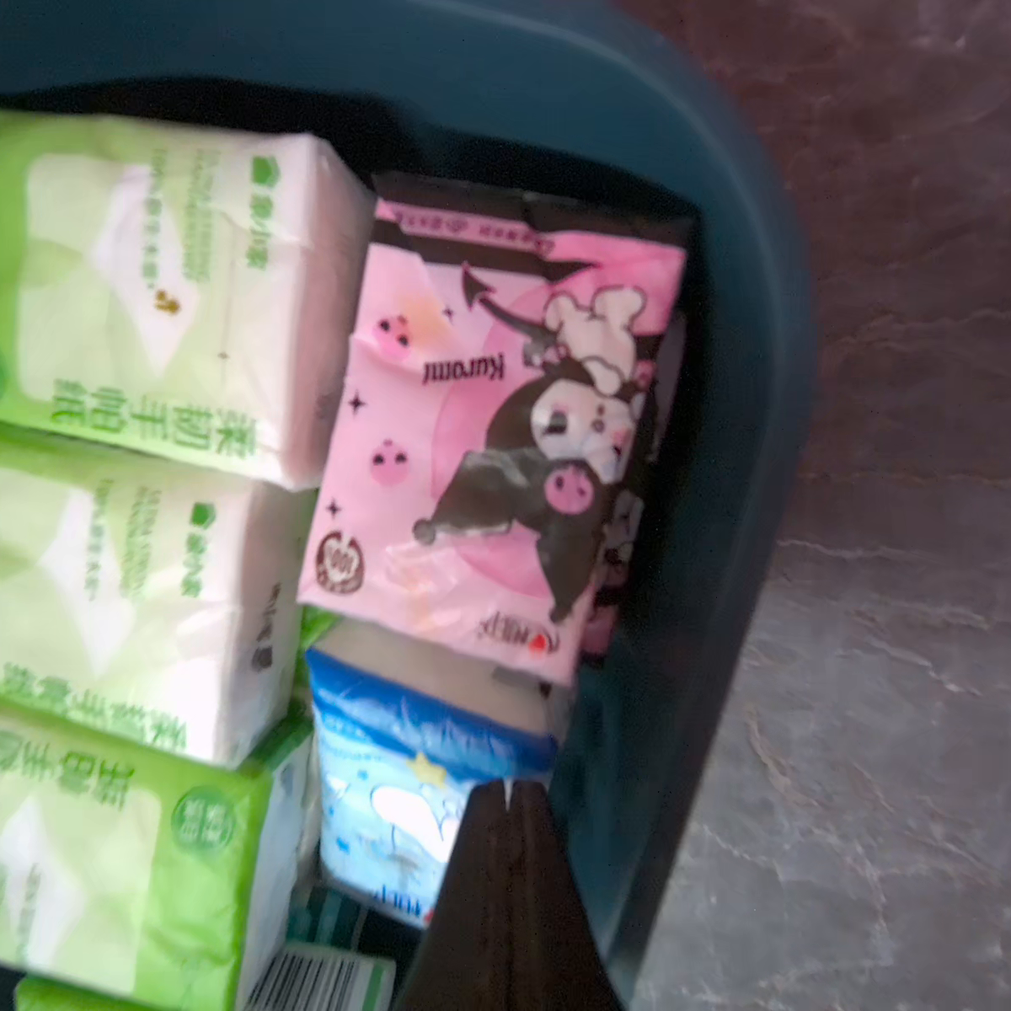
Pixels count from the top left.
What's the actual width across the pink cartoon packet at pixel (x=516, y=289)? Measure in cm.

about 4.7 cm

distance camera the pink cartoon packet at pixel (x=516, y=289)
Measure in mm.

about 86 mm

